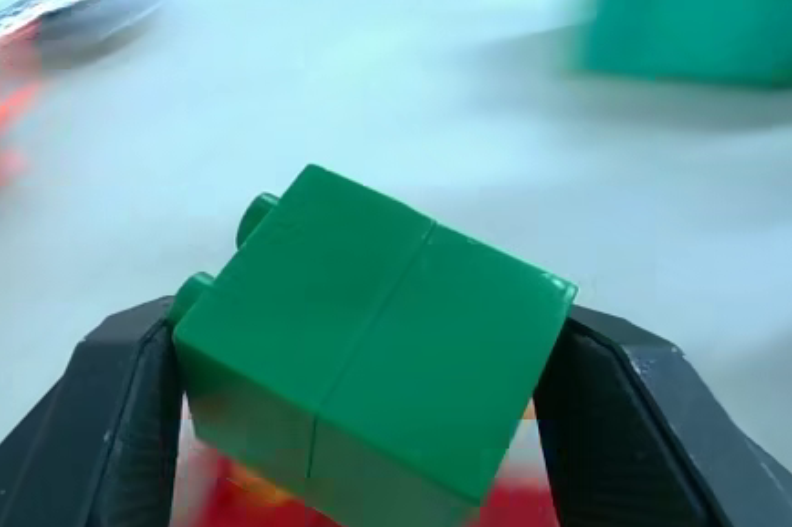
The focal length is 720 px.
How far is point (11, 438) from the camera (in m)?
0.069
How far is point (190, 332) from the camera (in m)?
0.089
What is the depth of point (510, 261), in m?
0.093
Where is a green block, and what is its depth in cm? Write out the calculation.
Position in the image: (364, 354)
Endpoints: (191, 281), (512, 434)
Size in pixels = √((512 − 191)² + (434 − 281)²) = 356 px
True size ≈ 4.5 cm
Distance from the camera = focal length × true size ÷ size in pixels = 720 × 4.5 ÷ 356 = 9.1 cm
